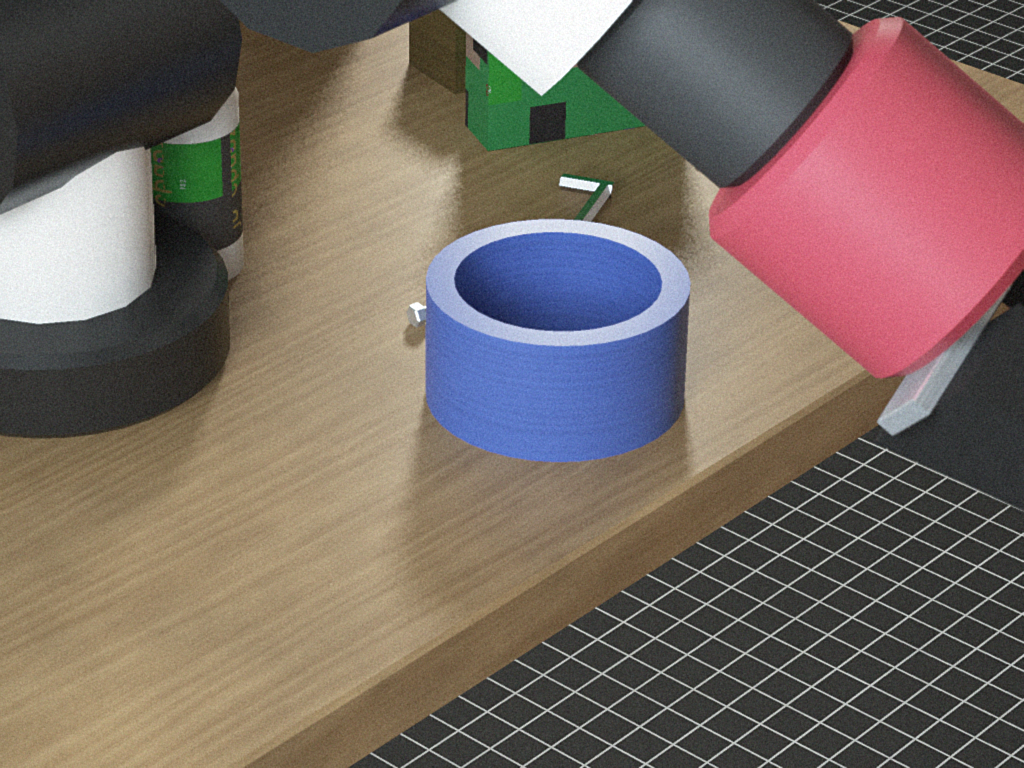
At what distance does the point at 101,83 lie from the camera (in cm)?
104.6

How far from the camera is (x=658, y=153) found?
4.289 feet

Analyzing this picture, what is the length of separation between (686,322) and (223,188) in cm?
20.0

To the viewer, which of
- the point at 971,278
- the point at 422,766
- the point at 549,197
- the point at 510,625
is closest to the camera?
the point at 971,278

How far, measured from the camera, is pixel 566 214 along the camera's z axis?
1.26 metres

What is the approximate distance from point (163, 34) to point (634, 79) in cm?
34.6

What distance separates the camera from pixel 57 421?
1.09 metres

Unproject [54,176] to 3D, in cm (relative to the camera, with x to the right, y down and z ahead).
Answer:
(-15.9, -7.2, 105.7)

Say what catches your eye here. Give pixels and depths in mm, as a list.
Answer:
- hex key [588, 188]: 1269 mm

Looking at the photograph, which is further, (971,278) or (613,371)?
(613,371)

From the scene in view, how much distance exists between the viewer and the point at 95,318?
1.10 m

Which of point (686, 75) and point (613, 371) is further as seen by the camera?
point (613, 371)

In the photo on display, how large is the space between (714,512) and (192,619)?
206mm

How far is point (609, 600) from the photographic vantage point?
2071mm

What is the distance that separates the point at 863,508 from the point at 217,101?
114.6 centimetres

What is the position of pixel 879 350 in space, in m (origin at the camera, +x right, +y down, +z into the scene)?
(0.093, -0.008, 0.766)

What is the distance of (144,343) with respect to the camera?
3.580 ft

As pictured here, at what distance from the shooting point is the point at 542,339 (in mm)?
1069
